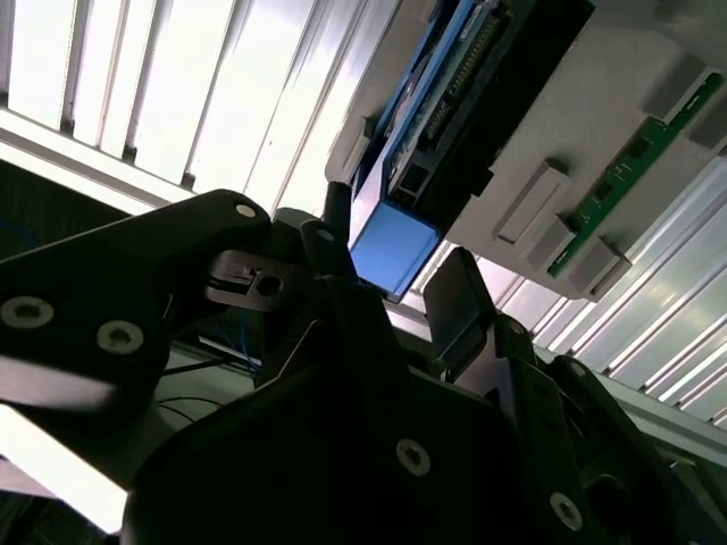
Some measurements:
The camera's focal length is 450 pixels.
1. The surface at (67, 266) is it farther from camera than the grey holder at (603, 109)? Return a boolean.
false
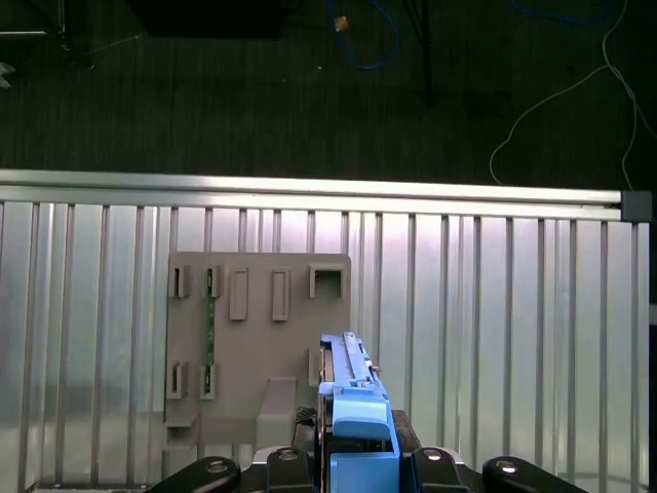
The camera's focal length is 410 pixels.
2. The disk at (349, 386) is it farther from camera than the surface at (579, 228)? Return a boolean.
false
